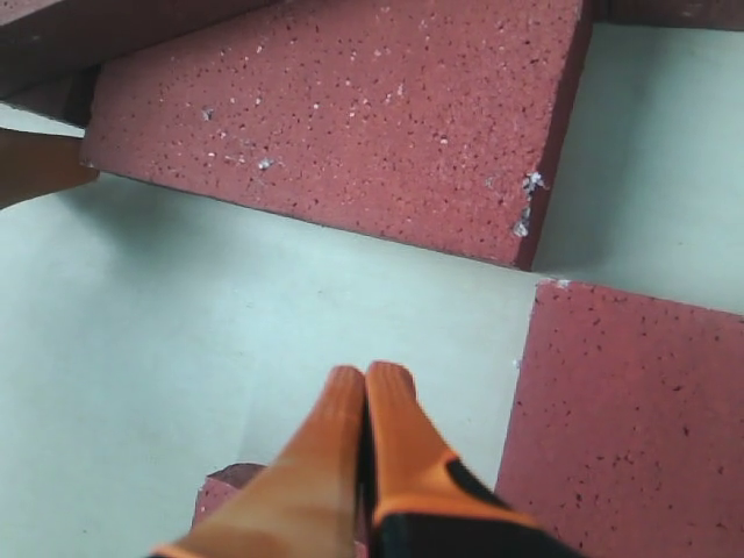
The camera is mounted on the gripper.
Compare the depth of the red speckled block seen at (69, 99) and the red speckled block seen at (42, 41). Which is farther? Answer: The red speckled block seen at (69, 99)
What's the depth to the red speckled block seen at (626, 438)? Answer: 0.200 m
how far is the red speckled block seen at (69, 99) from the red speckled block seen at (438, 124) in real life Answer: 0.212 m
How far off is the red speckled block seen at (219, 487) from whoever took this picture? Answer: 0.256 m
